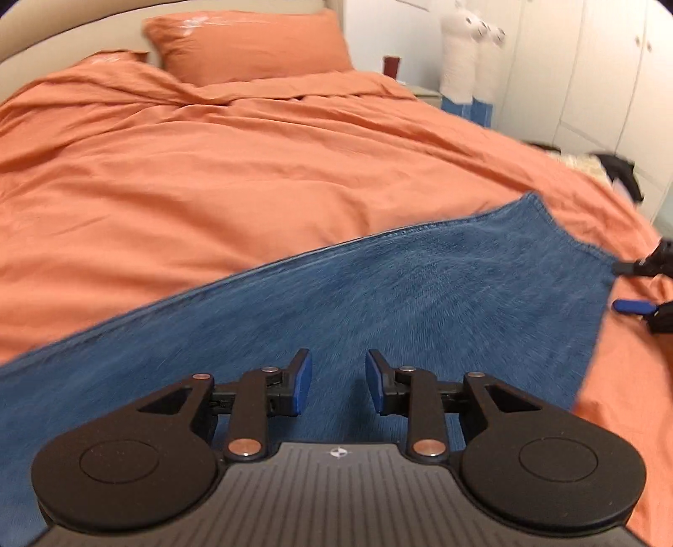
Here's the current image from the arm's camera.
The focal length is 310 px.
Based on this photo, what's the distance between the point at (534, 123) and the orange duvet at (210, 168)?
Measured in 3D, the distance from the point at (534, 123) to the orange duvet at (210, 168) is 1.940 meters.

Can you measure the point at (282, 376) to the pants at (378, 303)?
The estimated distance from the pants at (378, 303) to the point at (282, 376) is 0.111 meters.

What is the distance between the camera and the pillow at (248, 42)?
Seen from the camera, the pillow at (248, 42) lies at a depth of 0.672 meters.

